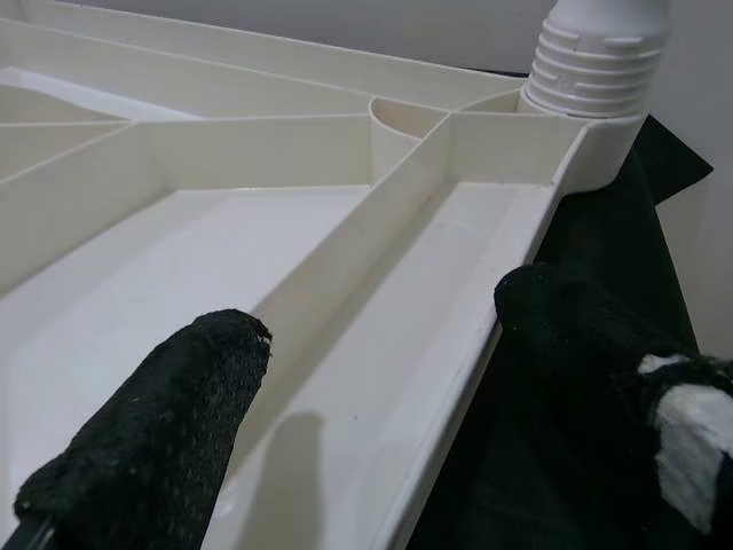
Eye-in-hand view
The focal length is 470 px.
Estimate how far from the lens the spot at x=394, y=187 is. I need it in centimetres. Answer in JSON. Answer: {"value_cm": 17.5}
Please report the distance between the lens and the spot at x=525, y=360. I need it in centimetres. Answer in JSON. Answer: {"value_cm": 9.0}
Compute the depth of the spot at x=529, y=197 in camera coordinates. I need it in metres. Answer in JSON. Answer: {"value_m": 0.206}
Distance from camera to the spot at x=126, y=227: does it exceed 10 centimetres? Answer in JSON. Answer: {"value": true}
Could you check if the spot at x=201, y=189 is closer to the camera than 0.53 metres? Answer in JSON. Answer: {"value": true}
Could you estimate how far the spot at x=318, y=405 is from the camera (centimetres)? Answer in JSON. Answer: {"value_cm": 12.8}
